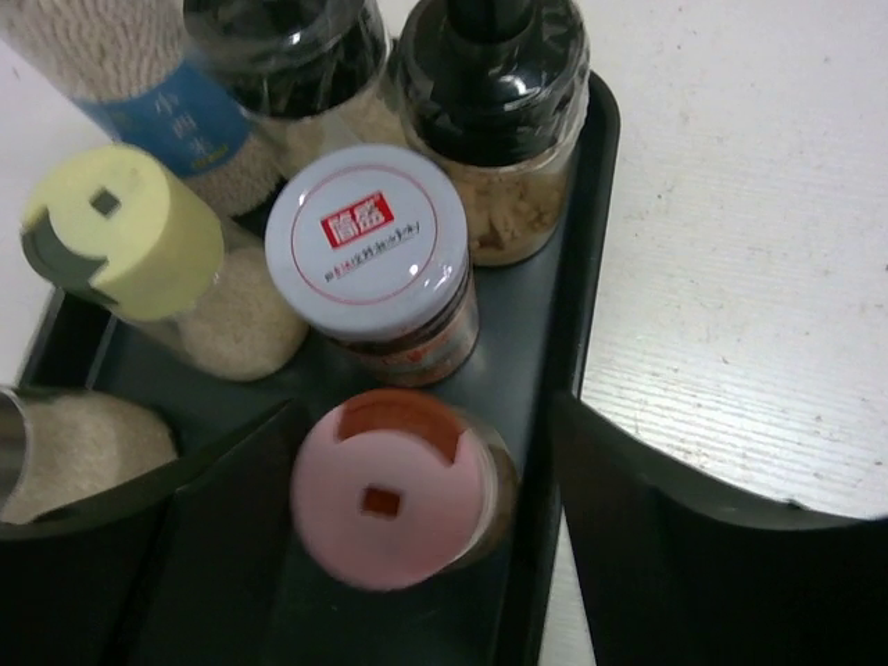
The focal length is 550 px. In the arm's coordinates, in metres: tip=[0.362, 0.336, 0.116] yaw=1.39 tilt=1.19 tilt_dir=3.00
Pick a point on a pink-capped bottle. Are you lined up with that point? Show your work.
Pink-capped bottle: pixel (393, 489)
Where the gripper would land, going straight down: (428, 408)
Error right in the picture ≈ -0.006 m
Error up in the picture ≈ -0.022 m
Picture right, in the arm's axes = (cos(yaw), sin(yaw)) = (cos(1.39), sin(1.39)) = (0.180, 0.984)
Picture up, in the arm's axes = (-sin(yaw), cos(yaw)) = (-0.984, 0.180)
Move = error right × picture right + error up × picture up = -0.006 × (0.180, 0.984) + (-0.022) × (-0.984, 0.180) = (0.021, -0.010) m
Target = tip + move = (0.362, 0.336) + (0.021, -0.010) = (0.383, 0.326) m
Length of the move = √(0.021² + (-0.010)²) = 0.023 m
Lined up (within 0.02 m)? 0.023 ≥ 0.02, so no
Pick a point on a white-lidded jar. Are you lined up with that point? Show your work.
White-lidded jar: pixel (368, 257)
Where the gripper would land, going straight down: (428, 408)
Error right in the picture ≈ -0.016 m
Error up in the picture ≈ 0.044 m
Picture right, in the arm's axes = (cos(yaw), sin(yaw)) = (cos(1.39), sin(1.39)) = (0.180, 0.984)
Picture up, in the arm's axes = (-sin(yaw), cos(yaw)) = (-0.984, 0.180)
Move = error right × picture right + error up × picture up = -0.016 × (0.180, 0.984) + 0.044 × (-0.984, 0.180) = (-0.046, -0.008) m
Target = tip + move = (0.362, 0.336) + (-0.046, -0.008) = (0.316, 0.328) m
Length of the move = √((-0.046)² + (-0.008)²) = 0.047 m
Lined up (within 0.02 m)? 0.047 ≥ 0.02, so no
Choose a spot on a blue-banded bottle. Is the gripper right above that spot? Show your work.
Blue-banded bottle: pixel (139, 83)
Where the gripper would land, going straight down: (428, 408)
Error right in the picture ≈ -0.099 m
Error up in the picture ≈ 0.115 m
Picture right, in the arm's axes = (cos(yaw), sin(yaw)) = (cos(1.39), sin(1.39)) = (0.180, 0.984)
Picture up, in the arm's axes = (-sin(yaw), cos(yaw)) = (-0.984, 0.180)
Move = error right × picture right + error up × picture up = -0.099 × (0.180, 0.984) + 0.115 × (-0.984, 0.180) = (-0.131, -0.077) m
Target = tip + move = (0.362, 0.336) + (-0.131, -0.077) = (0.231, 0.259) m
Length of the move = √((-0.131)² + (-0.077)²) = 0.152 m
Lined up (within 0.02 m)? 0.152 ≥ 0.02, so no
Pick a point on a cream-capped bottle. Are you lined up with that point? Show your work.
Cream-capped bottle: pixel (122, 233)
Where the gripper would land, going straight down: (428, 408)
Error right in the picture ≈ -0.085 m
Error up in the picture ≈ 0.049 m
Picture right, in the arm's axes = (cos(yaw), sin(yaw)) = (cos(1.39), sin(1.39)) = (0.180, 0.984)
Picture up, in the arm's axes = (-sin(yaw), cos(yaw)) = (-0.984, 0.180)
Move = error right × picture right + error up × picture up = -0.085 × (0.180, 0.984) + 0.049 × (-0.984, 0.180) = (-0.064, -0.075) m
Target = tip + move = (0.362, 0.336) + (-0.064, -0.075) = (0.298, 0.261) m
Length of the move = √((-0.064)² + (-0.075)²) = 0.099 m
Lined up (within 0.02 m)? 0.099 ≥ 0.02, so no
